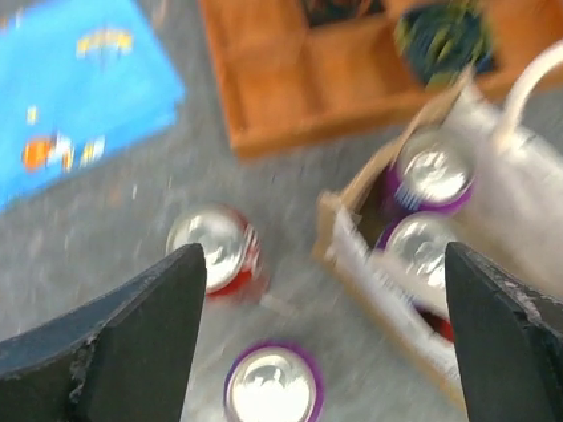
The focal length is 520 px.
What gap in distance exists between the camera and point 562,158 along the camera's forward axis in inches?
18.51

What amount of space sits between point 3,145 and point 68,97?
7.3cm

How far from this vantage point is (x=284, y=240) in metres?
0.468

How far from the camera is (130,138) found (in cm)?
50.3

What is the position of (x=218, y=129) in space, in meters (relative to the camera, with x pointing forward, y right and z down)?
(0.503, -0.060, -0.079)

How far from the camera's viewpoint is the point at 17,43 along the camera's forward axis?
0.532 metres

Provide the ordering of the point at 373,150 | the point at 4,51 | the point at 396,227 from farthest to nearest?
1. the point at 4,51
2. the point at 373,150
3. the point at 396,227

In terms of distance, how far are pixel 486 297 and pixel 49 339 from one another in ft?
0.271

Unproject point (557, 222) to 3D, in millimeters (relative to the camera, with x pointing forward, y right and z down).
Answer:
(361, 201, 9)

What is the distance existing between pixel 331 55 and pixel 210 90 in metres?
0.125

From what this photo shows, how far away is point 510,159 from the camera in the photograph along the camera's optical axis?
1.120 feet

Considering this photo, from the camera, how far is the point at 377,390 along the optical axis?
1.404 feet

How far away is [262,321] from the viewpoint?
451 millimetres

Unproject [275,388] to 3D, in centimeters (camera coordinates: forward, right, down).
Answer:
(32.1, -0.3, 10.8)

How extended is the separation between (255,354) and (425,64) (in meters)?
0.297

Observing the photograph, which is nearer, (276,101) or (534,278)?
(534,278)

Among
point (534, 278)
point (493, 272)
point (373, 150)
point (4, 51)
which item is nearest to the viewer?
point (493, 272)

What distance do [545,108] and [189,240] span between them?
367 mm

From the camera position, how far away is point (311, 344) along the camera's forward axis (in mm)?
443

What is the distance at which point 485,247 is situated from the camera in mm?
449

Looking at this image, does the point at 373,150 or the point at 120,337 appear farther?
the point at 373,150

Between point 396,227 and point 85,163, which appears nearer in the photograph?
point 396,227

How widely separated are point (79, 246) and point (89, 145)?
95 millimetres
